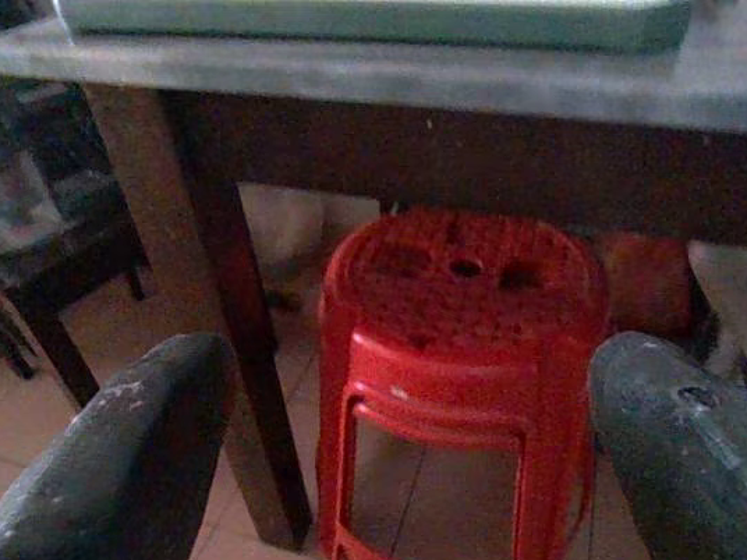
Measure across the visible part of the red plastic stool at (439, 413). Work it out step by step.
True size: about 27.0 cm
Edge pixels: (320, 401), (585, 428)
Apparent size = sqrt((585 - 320)^2 + (428 - 401)^2) = 266 px
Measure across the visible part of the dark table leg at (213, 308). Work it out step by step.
True size: about 8.1 cm
Edge pixels: (176, 322), (261, 291)
Apparent size = sqrt((261 - 176)^2 + (322 - 291)^2) = 90 px
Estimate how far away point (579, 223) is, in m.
0.337
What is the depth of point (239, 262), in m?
0.493
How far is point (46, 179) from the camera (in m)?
0.727
